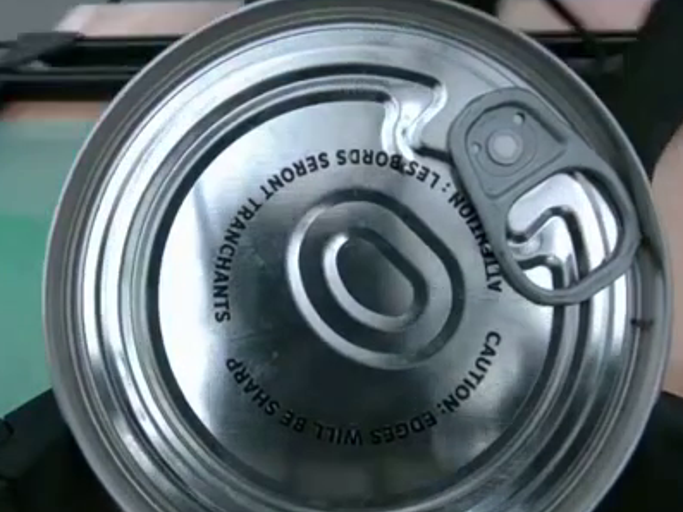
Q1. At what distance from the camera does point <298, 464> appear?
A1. 3.0 inches

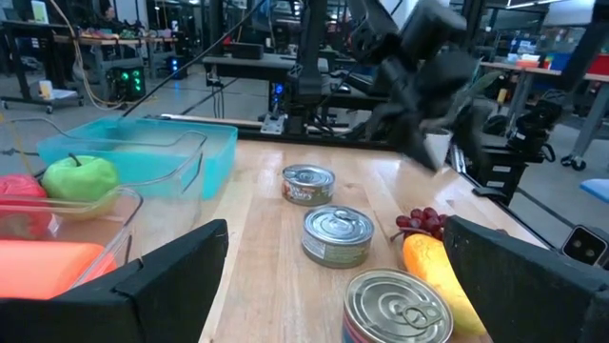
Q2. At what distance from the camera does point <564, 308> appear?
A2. 2.4 inches

